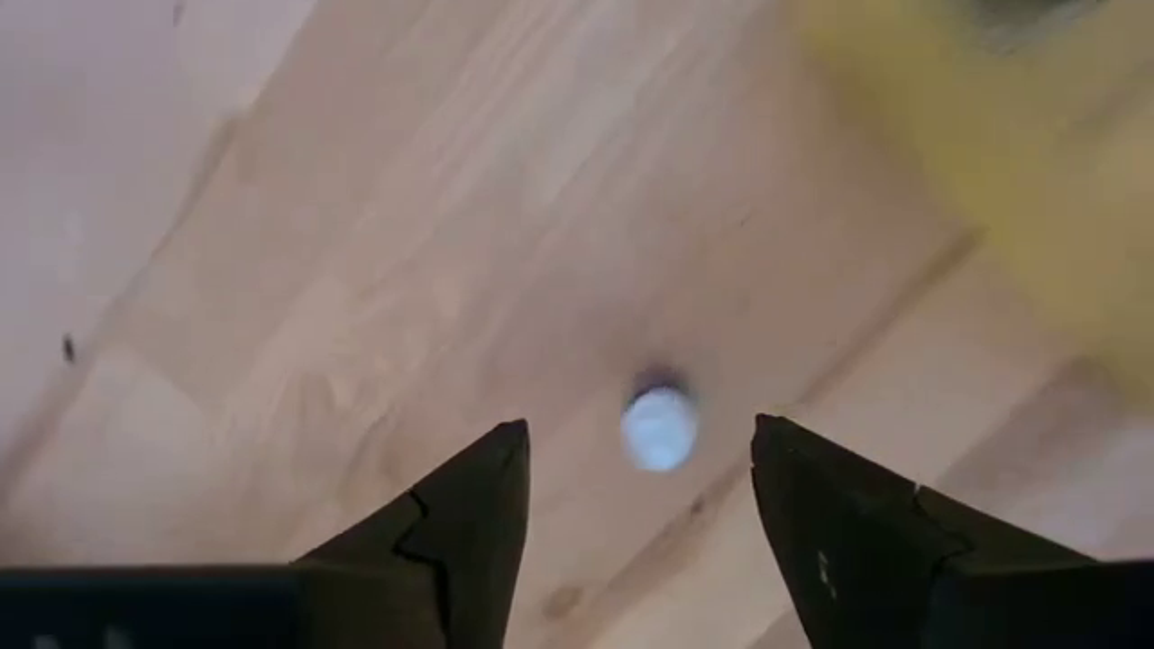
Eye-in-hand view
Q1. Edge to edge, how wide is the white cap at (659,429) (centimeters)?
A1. Looks like 2.0 centimetres.

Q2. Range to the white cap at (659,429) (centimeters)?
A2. Looks like 14.8 centimetres.

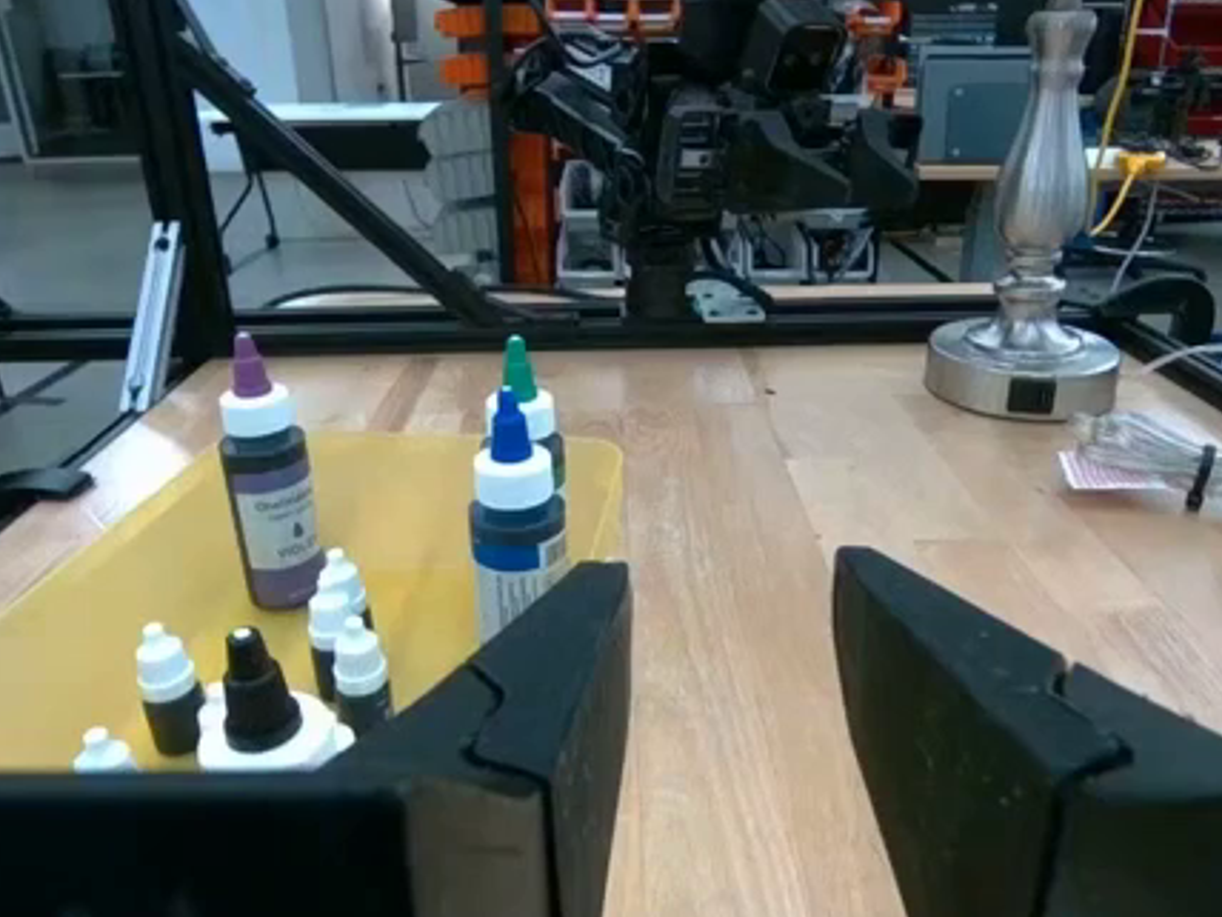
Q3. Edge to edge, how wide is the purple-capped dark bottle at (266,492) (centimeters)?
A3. Looks like 3.3 centimetres.

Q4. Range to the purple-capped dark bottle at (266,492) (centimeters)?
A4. Looks like 37.8 centimetres.

